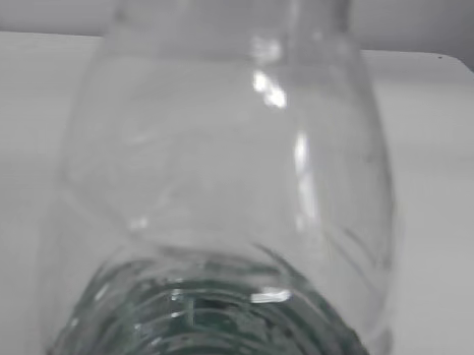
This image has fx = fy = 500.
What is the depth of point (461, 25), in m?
0.620
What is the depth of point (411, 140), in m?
0.412
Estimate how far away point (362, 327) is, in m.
0.243
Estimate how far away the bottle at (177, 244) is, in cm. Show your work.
True span ≈ 20.2 cm
Endpoints: (48, 244), (393, 244)
Span in pixels = 393 − 48 = 345 px
Depth = focal length × true span / span in pixels = 500 × 20.2 / 345 = 29.3 cm
